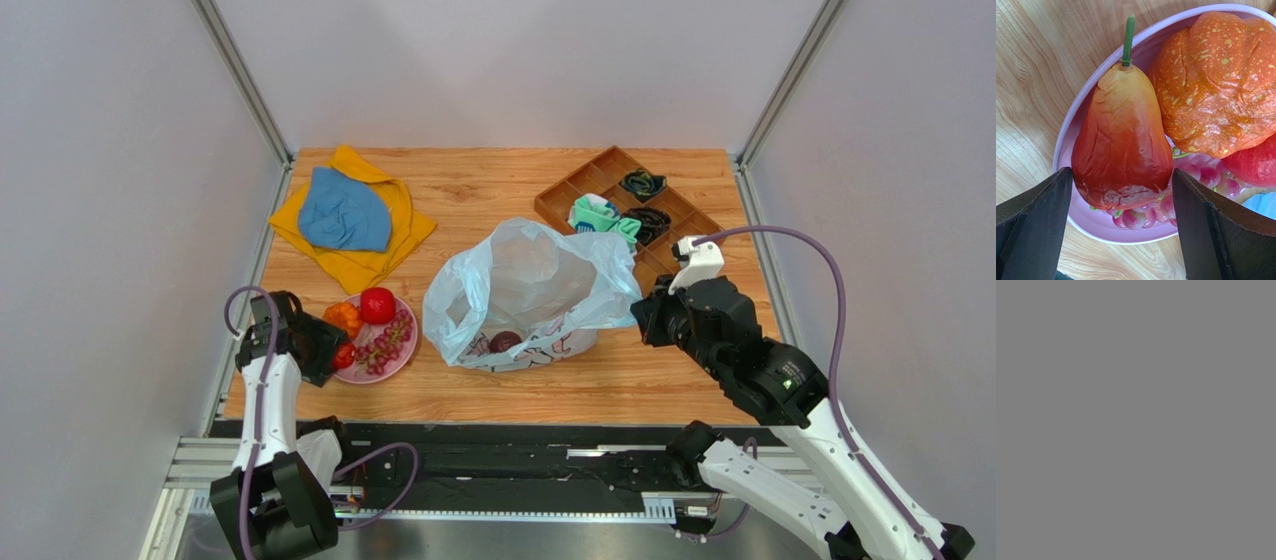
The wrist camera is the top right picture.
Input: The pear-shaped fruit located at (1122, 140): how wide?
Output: Probably around 5 centimetres.
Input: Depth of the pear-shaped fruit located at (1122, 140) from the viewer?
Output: Somewhere near 12 centimetres.
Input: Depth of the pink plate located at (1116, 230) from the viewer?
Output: It's 22 centimetres away.
